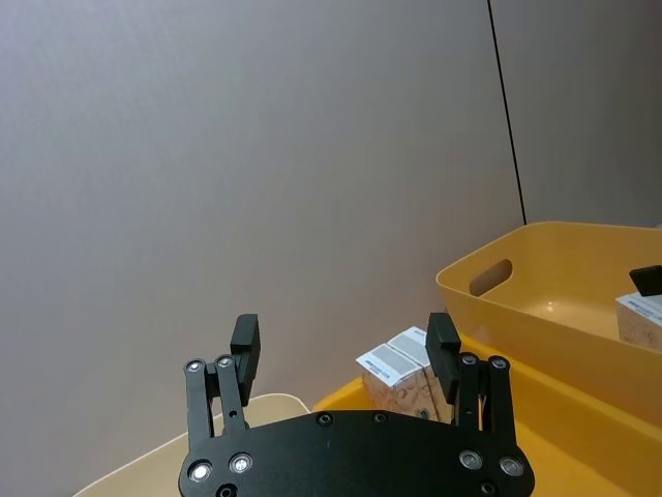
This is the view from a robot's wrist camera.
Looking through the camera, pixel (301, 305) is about 43 cm away.
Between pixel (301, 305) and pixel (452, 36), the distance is 35 cm.
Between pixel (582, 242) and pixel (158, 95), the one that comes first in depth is pixel (158, 95).
